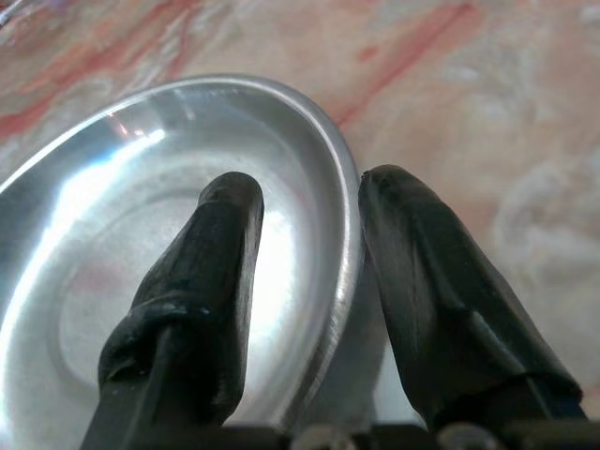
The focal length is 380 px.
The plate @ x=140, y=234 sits 7.1 in from the camera.
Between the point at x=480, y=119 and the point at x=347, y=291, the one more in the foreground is the point at x=347, y=291.
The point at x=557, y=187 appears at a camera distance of 5.1 in.
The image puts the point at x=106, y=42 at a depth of 13.7 in.
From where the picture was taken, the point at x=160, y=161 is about 7.8 in away.
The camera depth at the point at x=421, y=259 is 2.5 in.
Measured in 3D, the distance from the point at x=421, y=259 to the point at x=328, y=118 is 4.3 in.
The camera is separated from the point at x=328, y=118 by 6.3 in.
